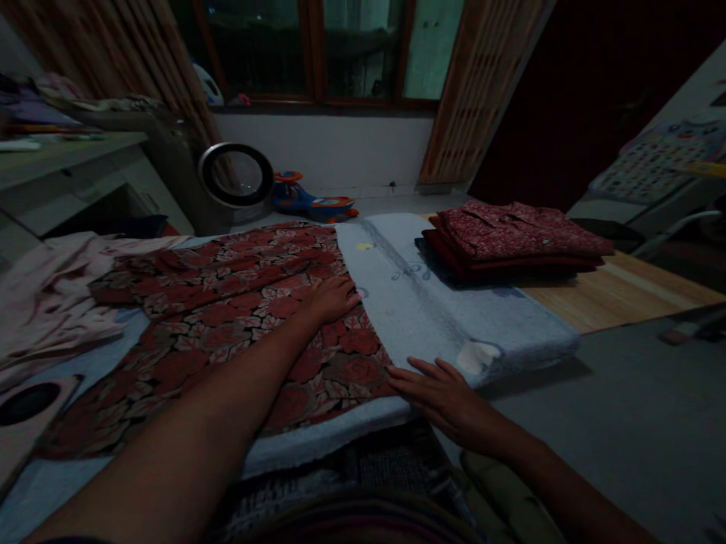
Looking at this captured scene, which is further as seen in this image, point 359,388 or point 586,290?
point 586,290

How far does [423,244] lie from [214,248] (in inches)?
21.90

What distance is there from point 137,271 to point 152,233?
1.379 feet

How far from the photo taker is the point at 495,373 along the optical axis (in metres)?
0.399

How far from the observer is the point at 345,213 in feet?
6.152

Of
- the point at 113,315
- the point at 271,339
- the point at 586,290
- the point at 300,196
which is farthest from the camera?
the point at 300,196

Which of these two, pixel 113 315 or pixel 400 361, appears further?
pixel 113 315

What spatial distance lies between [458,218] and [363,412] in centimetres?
48.4

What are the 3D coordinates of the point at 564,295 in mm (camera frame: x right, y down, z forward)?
(419, 66, 506)

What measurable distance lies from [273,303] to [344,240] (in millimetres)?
361

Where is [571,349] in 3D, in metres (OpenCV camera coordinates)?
(0.359, 0.177, 0.422)

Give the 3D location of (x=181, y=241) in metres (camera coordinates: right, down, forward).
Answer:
(-0.508, -0.114, 0.638)

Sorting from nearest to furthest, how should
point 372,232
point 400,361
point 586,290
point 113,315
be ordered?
point 400,361
point 113,315
point 586,290
point 372,232

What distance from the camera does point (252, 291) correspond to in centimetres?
49.3

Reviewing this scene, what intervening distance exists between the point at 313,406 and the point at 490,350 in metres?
0.283

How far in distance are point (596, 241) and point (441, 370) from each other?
428 mm

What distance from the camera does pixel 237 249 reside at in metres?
0.634

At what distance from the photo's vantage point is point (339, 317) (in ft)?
1.435

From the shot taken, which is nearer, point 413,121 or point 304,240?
point 304,240

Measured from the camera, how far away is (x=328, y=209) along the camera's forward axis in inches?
72.30

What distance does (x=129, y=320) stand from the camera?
414 mm

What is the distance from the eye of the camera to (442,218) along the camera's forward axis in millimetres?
531

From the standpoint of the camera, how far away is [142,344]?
1.225ft
